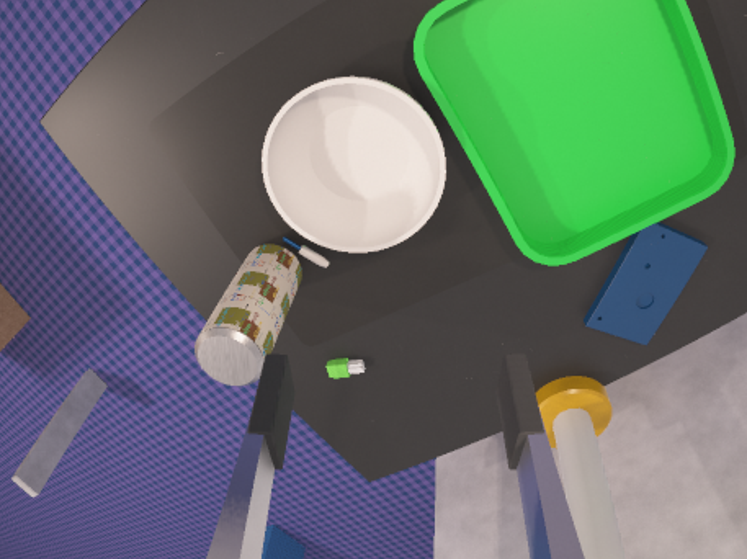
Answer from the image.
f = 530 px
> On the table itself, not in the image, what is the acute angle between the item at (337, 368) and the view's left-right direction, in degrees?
12
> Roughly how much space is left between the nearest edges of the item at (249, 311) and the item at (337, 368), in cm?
8.7
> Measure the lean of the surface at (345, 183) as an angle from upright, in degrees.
90
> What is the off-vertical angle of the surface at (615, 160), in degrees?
90
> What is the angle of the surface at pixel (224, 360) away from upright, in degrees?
90
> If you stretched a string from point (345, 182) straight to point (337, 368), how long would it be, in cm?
19.2
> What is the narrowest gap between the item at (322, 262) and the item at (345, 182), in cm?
3.8
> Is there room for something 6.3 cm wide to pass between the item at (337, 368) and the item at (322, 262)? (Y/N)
Y
